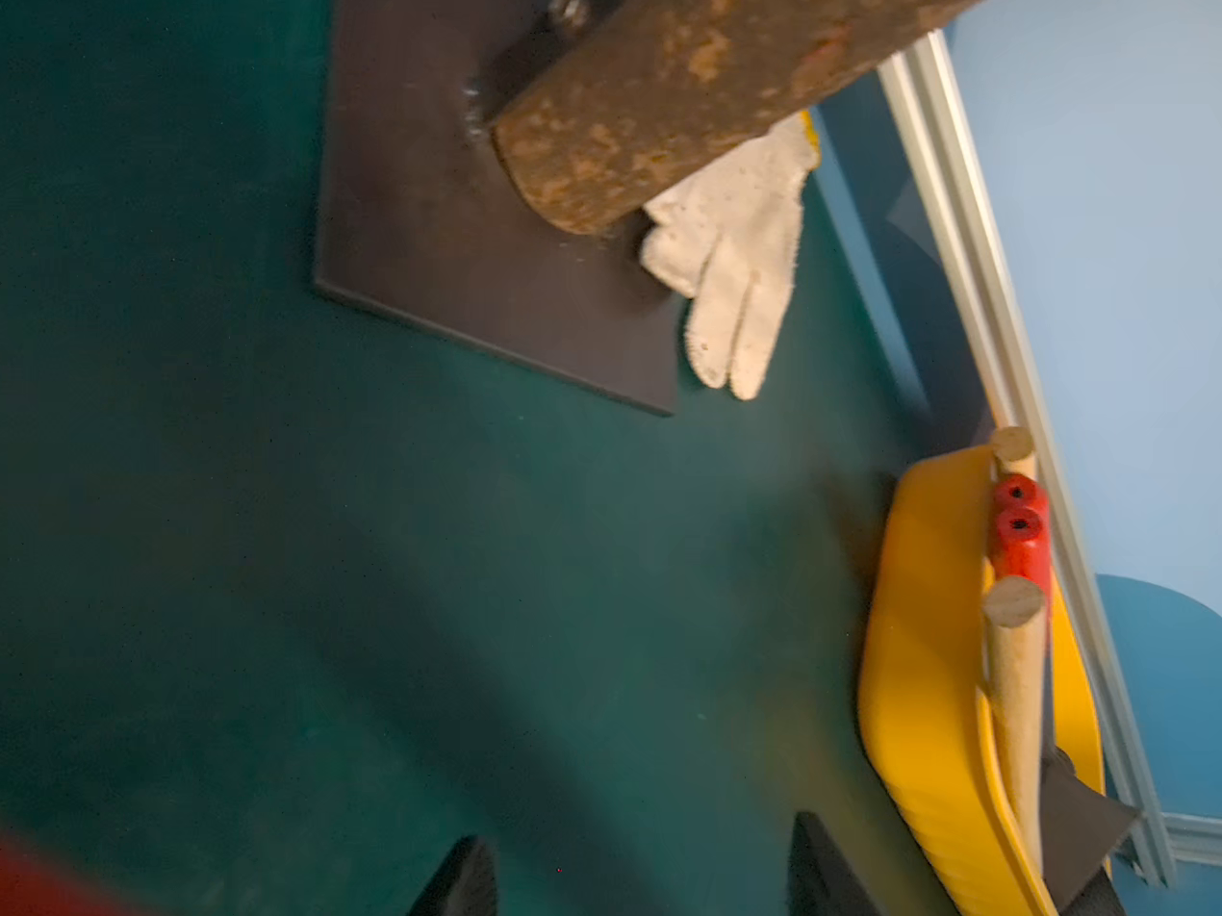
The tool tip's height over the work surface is 7.9 cm.
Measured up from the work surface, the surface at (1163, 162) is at 16.2 cm.
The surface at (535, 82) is 2.4 cm above the work surface.
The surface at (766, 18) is 8.7 cm above the work surface.
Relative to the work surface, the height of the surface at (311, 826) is 0.0 cm.
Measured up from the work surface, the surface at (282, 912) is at 0.0 cm.
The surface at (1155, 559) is 12.3 cm above the work surface.
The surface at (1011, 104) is 9.8 cm above the work surface.
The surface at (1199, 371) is 16.5 cm above the work surface.
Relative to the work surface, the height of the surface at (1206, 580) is 15.3 cm.
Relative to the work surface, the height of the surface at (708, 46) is 7.3 cm.
